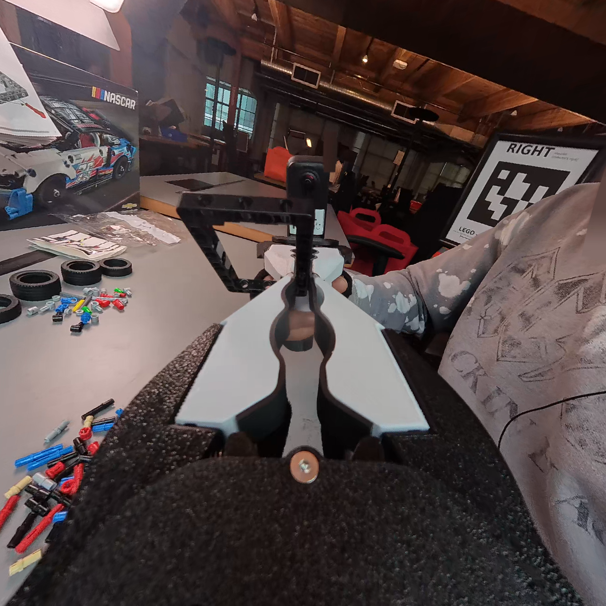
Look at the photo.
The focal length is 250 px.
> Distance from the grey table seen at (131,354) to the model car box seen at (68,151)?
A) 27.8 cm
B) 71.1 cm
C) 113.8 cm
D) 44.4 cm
D) 44.4 cm
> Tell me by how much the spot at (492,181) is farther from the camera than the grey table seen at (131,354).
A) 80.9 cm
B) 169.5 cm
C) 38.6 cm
C) 38.6 cm
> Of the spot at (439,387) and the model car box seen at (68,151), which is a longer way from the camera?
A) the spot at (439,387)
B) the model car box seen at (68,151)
B) the model car box seen at (68,151)
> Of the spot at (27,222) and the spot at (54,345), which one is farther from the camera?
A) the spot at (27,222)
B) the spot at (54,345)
A) the spot at (27,222)
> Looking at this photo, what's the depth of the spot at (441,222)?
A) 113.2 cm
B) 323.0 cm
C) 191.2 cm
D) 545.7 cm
A) 113.2 cm
